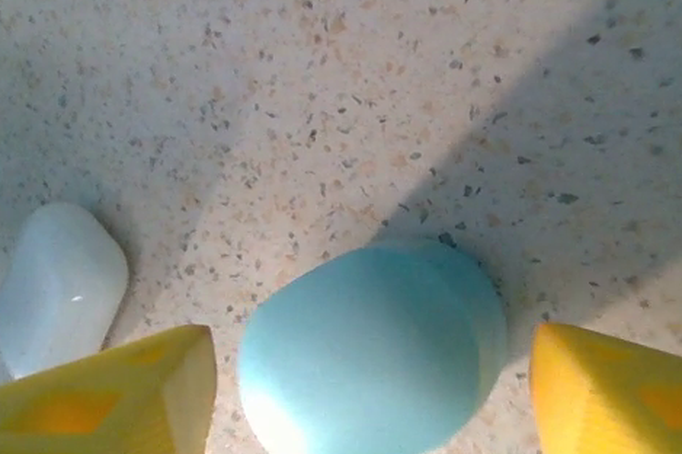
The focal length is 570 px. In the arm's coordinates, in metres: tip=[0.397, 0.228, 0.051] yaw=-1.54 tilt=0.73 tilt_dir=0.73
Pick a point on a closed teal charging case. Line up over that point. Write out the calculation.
Closed teal charging case: at (370, 364)
Going straight down, the gripper lands at: (406, 338)
Offset right in the picture: about -0.008 m
Offset up in the picture: about -0.006 m
Picture right, in the arm's axes = (cos(yaw), sin(yaw)) = (cos(-1.54), sin(-1.54)) = (0.031, -1.000)
Picture up, in the arm's axes = (-sin(yaw), cos(yaw)) = (1.000, 0.031)
Move = offset right * picture right + offset up * picture up = -0.008 * (0.031, -1.000) + (-0.006) * (1.000, 0.031) = (-0.006, 0.008) m
New position = tip + move = (0.397, 0.228) + (-0.006, 0.008) = (0.391, 0.236) m
Distance to move = sqrt((-0.006)^2 + 0.008^2) = 0.010 m
Lined up before the move (within 0.02 m)? 0.010 < 0.02, so yes
